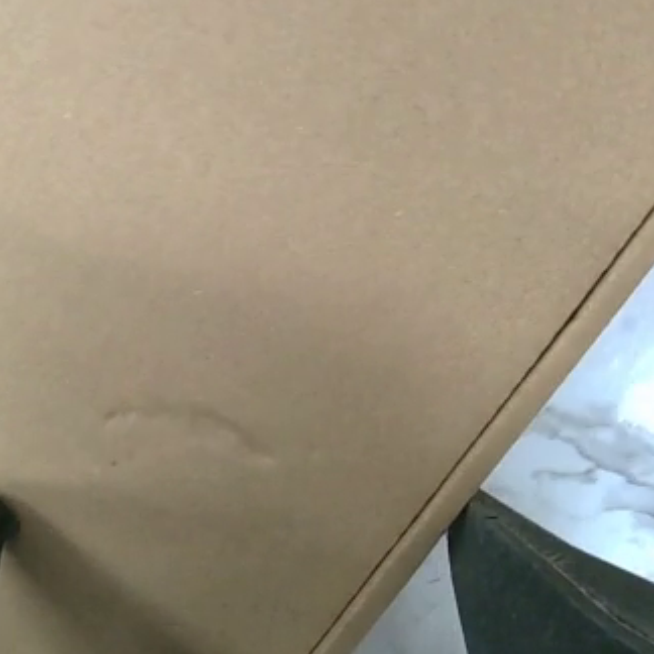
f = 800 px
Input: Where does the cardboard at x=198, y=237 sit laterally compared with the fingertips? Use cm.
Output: The side offset from the fingertips to the cardboard at x=198, y=237 works out to 0.3 cm to the left.
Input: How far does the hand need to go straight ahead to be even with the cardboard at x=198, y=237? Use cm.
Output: Moving straight along its axis, the tool tip reaches the level of the cardboard at x=198, y=237 after 3.0 cm.
